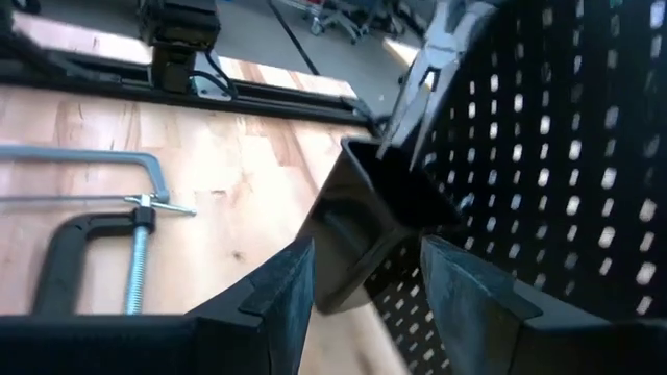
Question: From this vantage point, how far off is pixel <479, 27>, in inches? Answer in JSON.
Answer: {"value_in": 10.2}

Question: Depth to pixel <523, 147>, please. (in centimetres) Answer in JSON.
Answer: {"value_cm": 24.4}

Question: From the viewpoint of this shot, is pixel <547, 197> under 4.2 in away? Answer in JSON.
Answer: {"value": false}

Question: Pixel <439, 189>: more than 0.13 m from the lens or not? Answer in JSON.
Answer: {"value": true}

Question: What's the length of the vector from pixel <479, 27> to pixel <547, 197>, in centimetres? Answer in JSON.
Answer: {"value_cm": 13.9}

